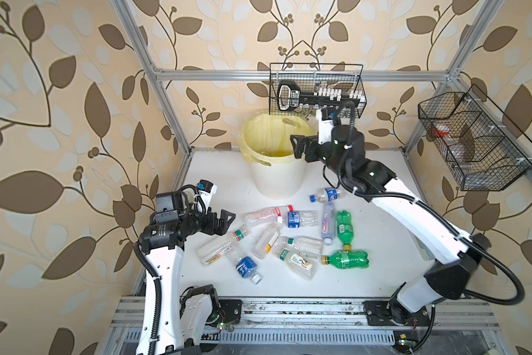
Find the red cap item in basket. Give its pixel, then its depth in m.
(442, 130), 0.817 m
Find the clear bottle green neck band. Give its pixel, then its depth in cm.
(310, 248), 87.7 cm
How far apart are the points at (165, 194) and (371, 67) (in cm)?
86.7
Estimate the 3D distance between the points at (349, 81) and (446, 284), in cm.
76.0
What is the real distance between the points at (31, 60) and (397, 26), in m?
1.033
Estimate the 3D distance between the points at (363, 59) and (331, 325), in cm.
95.3
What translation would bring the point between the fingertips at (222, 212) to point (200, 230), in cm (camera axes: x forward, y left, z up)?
-11.2, 3.1, -2.8
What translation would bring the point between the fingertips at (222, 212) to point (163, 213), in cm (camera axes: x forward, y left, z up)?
-20.2, 8.5, 3.3
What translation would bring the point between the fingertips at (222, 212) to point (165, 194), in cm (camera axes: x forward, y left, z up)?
-19.9, 8.1, 7.8
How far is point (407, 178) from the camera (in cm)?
111.8
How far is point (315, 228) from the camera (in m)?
0.926
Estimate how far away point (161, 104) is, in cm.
101.6
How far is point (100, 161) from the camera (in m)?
0.689
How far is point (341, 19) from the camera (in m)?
0.793
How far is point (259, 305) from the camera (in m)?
0.771
